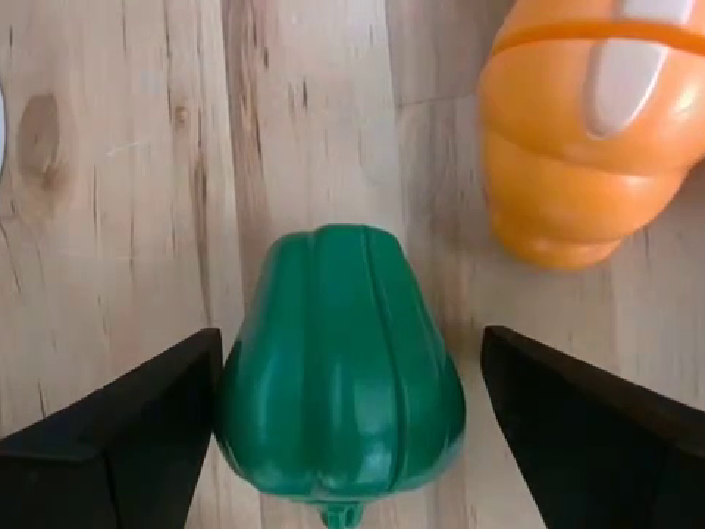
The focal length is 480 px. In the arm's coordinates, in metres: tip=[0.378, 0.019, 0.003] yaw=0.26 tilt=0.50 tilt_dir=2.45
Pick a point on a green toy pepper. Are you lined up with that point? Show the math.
Green toy pepper: pixel (341, 418)
Going straight down, the gripper lands at: (359, 346)
Error right in the image: about 0.003 m
Error up in the image: about -0.008 m
Image right, in the arm's axes = (cos(yaw), sin(yaw)) = (cos(0.26), sin(0.26)) = (0.966, 0.257)
Image up, in the arm's axes = (-sin(yaw), cos(yaw)) = (-0.257, 0.966)
Move = error right * image right + error up * image up = 0.003 * (0.966, 0.257) + (-0.008) * (-0.257, 0.966) = (0.005, -0.007) m
New position = tip + move = (0.378, 0.019) + (0.005, -0.007) = (0.383, 0.012) m
Distance to move = sqrt(0.005^2 + (-0.007)^2) = 0.009 m
Lined up (within 0.02 m)? 0.009 < 0.02, so yes
